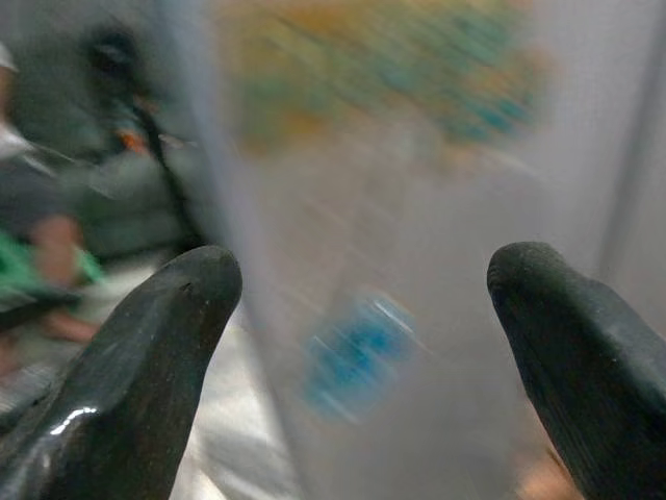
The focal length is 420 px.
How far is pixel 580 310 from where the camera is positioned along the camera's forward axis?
0.067 m

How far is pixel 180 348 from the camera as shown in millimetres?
72

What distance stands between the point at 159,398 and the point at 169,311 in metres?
0.014

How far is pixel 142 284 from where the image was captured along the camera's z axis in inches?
3.10

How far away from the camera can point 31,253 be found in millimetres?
885

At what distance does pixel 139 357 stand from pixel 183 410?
0.062 ft

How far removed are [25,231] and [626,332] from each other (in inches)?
42.89

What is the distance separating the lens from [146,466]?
6.4 centimetres

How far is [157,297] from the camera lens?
7.2 cm

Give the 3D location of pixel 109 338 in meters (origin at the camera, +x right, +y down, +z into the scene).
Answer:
(-0.034, 0.015, 0.064)

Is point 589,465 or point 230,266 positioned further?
point 230,266

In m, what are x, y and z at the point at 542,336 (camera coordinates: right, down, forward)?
(0.040, 0.018, 0.080)

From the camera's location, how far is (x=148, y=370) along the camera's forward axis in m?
0.062

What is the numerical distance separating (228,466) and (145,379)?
3.157 feet

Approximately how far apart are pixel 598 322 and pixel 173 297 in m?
0.069

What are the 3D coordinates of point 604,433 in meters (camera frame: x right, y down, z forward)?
(0.042, 0.030, 0.065)

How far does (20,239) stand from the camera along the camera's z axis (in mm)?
885

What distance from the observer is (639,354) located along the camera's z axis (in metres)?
0.060

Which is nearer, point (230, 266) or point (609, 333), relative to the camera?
point (609, 333)

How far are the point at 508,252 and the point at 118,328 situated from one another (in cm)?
8.2
